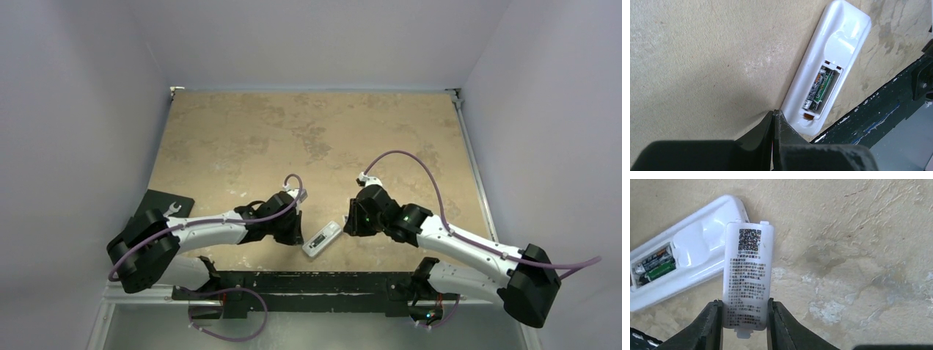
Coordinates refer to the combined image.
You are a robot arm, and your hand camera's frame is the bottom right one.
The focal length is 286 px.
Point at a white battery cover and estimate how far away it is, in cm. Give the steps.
Position in the image: (747, 274)
Edge pixels: (742, 338), (751, 223)
Size in the image = sqrt((751 - 742)^2 + (338 - 223)^2) = 115 px
Actual size ≈ 6.1 cm
Depth = focal length * actual size / size in the image = 286 * 6.1 / 115 = 15.2 cm
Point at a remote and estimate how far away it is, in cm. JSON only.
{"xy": [683, 251], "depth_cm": 21.2}
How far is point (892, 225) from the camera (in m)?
0.176
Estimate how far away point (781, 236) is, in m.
0.203
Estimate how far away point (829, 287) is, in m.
0.200
